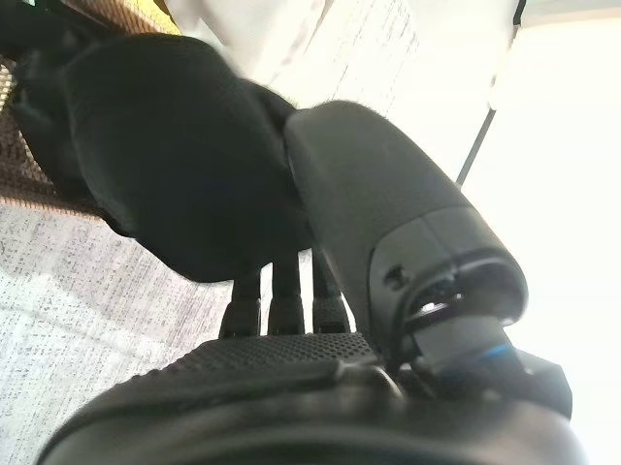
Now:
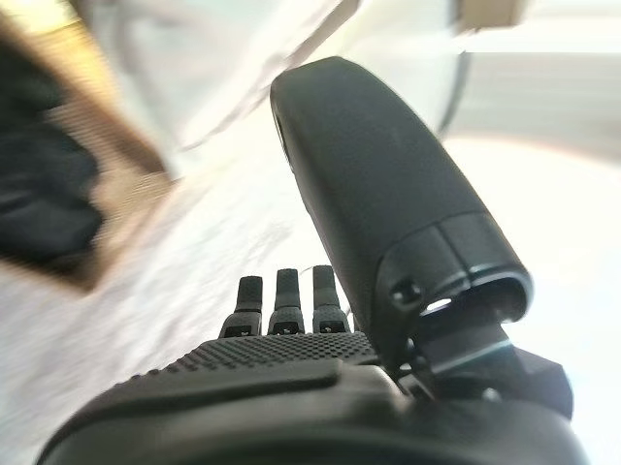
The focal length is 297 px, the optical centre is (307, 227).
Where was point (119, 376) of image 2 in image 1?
hidden
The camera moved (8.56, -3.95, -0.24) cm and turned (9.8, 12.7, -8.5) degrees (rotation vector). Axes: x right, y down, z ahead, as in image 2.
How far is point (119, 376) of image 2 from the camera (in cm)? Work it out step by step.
Match in image 1: hidden, so can't triangulate
Depth: about 117.7 cm
